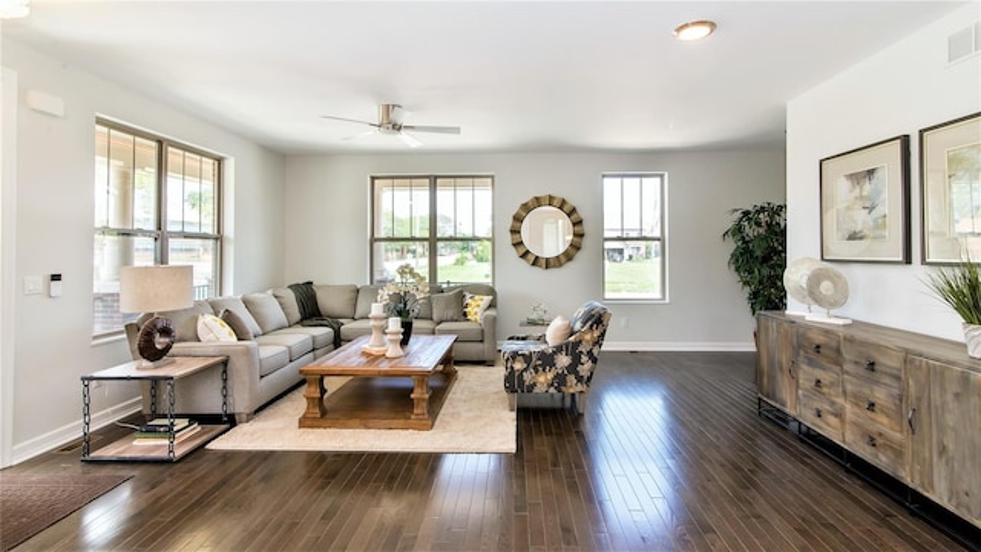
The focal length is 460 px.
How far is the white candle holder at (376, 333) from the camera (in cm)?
394.0
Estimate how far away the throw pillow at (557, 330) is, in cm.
391.0
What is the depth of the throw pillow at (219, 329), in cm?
368.2
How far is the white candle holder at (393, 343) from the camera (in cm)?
378.1
